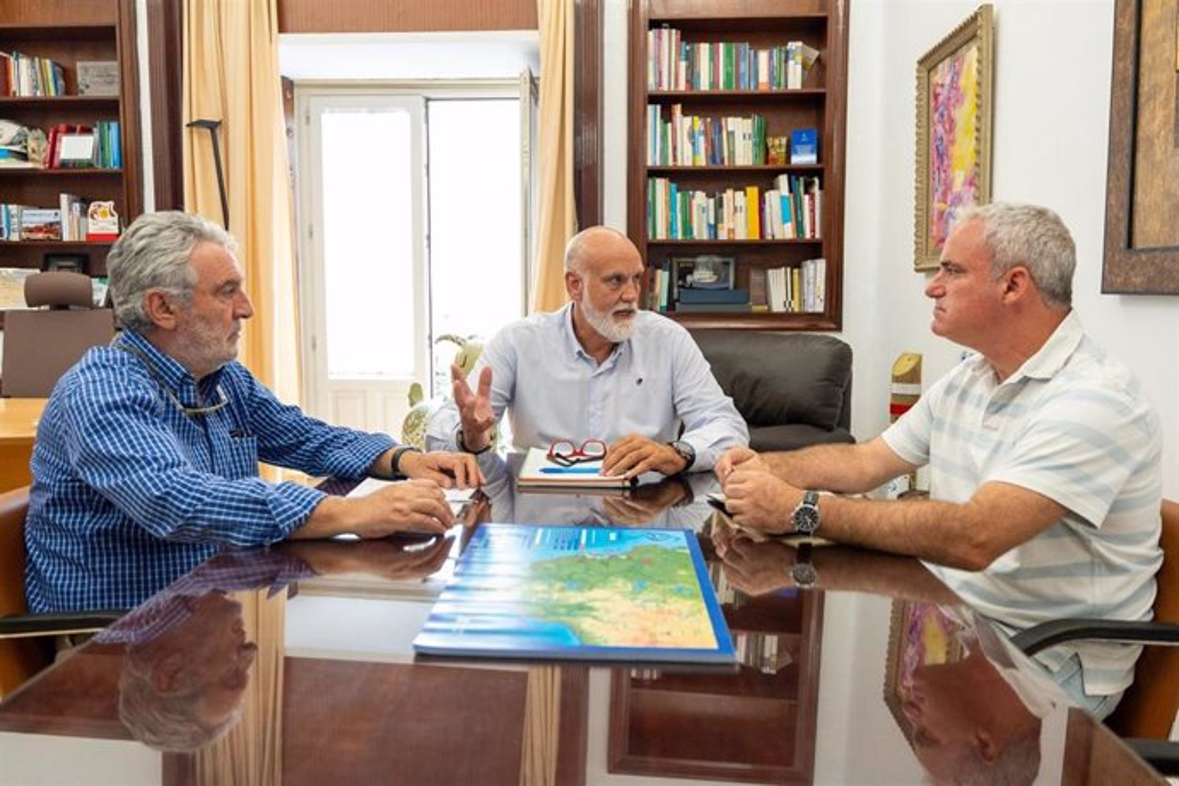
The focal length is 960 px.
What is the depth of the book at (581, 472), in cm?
180.7
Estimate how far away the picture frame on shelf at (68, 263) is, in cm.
519.5
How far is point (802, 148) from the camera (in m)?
4.67
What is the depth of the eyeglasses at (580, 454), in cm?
205.4
